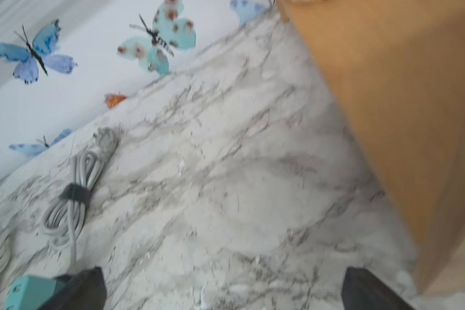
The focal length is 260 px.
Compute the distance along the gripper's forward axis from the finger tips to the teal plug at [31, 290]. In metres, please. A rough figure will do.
Around 0.11 m.
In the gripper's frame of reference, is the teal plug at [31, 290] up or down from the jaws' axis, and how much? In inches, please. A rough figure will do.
6 in down.
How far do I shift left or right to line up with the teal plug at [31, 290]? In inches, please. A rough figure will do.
7 in to the left.
